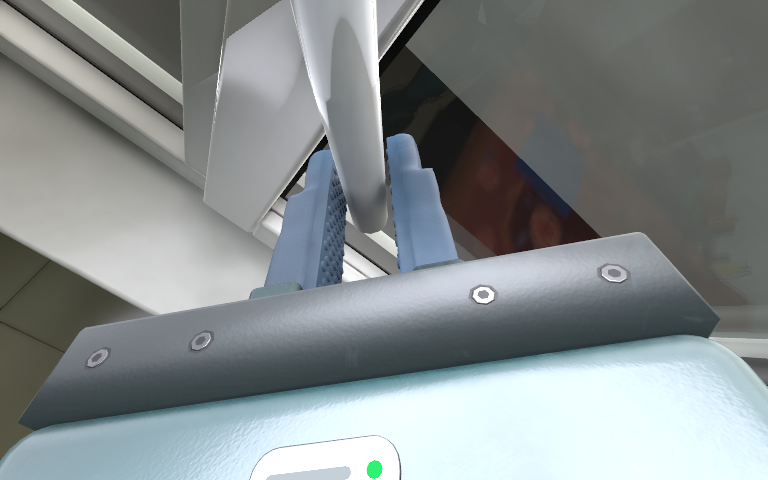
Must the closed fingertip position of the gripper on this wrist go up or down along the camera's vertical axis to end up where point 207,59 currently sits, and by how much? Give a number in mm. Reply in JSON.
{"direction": "up", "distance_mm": 78}

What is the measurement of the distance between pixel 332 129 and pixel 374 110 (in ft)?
0.04

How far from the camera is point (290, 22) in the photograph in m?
0.14

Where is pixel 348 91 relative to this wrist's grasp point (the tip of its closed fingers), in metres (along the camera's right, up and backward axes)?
(-0.001, 0.003, 0.065)

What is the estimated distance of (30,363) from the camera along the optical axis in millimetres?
1053

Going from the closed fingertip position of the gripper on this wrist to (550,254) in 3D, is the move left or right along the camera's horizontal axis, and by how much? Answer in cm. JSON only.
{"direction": "right", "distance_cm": 3.7}

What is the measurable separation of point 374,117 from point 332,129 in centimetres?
1.2

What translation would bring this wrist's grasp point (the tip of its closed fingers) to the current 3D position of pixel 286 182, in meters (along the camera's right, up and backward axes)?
(-0.063, 0.010, -0.113)

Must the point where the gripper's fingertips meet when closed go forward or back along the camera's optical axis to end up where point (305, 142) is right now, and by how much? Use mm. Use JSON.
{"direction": "forward", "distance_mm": 55}

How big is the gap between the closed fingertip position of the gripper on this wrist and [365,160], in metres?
0.04

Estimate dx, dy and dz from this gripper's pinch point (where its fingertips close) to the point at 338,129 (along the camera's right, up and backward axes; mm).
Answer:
(-4, -2, 54)

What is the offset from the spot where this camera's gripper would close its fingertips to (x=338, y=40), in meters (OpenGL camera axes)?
(-0.002, 0.009, 0.076)

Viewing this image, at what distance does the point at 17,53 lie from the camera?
13.93 inches

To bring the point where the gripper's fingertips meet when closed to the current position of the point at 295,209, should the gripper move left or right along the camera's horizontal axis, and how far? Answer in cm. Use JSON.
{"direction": "left", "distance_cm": 2.1}

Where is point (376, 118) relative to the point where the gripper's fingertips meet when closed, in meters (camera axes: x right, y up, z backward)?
(0.005, 0.001, 0.053)

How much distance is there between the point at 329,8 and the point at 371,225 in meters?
0.09

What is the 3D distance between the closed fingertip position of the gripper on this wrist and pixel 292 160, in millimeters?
95

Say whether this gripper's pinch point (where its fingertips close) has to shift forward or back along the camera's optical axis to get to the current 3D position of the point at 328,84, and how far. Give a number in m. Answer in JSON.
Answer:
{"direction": "back", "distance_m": 0.067}

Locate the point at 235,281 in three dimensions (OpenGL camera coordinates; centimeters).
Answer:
(-17.8, -5.0, -43.8)

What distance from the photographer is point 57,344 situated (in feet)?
3.57
